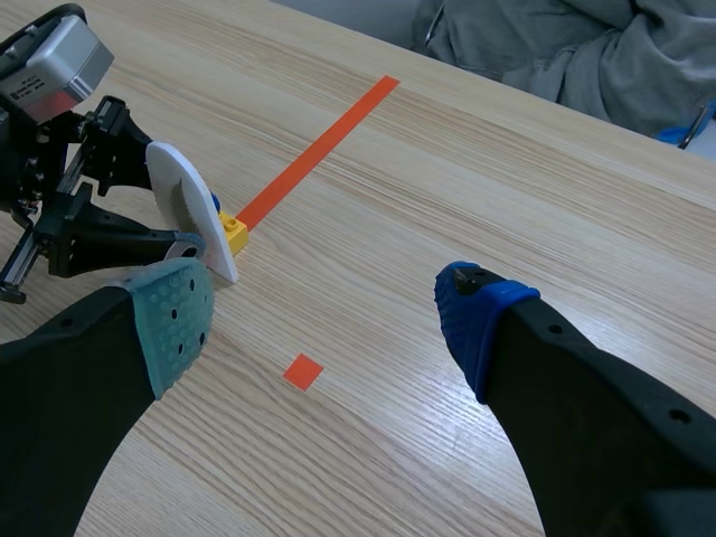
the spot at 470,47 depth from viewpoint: 66.1 centimeters.
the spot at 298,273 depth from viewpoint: 33.8 centimeters.
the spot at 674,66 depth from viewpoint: 60.4 centimeters.
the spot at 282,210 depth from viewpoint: 37.2 centimeters.
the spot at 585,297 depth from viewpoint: 33.8 centimeters.
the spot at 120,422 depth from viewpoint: 9.6 centimeters.
